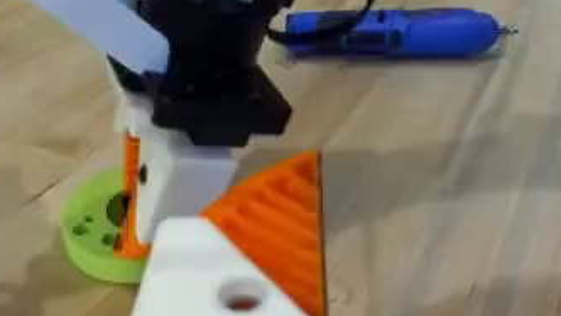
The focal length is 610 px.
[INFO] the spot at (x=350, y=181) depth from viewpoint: 43.4 cm
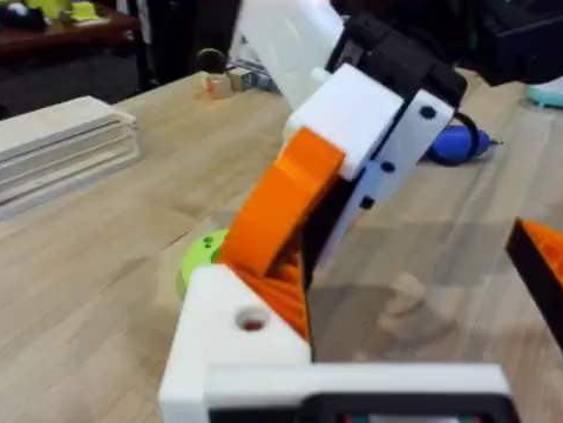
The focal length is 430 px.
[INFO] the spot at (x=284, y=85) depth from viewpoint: 26.3 cm
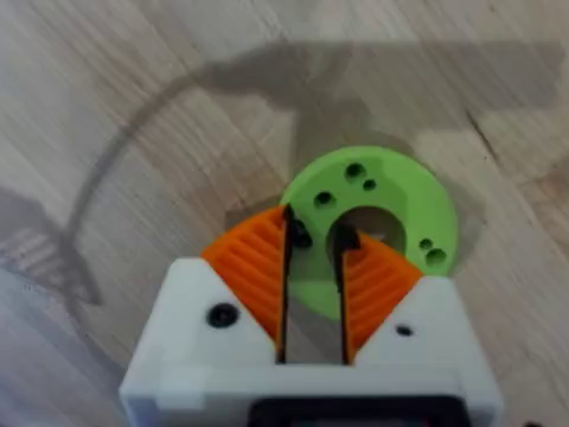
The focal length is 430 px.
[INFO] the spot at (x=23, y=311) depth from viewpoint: 24.1 cm
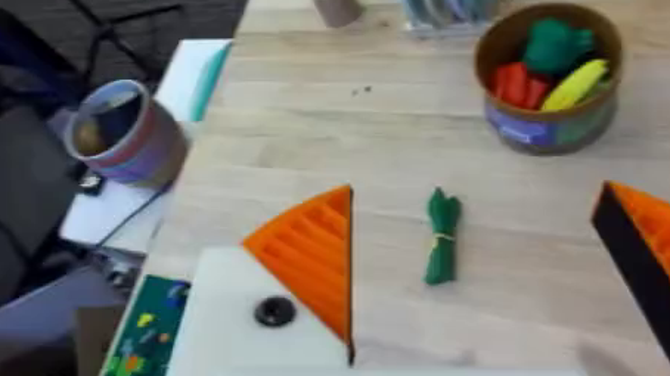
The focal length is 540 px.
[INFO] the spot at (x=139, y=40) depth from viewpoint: 239.4 cm
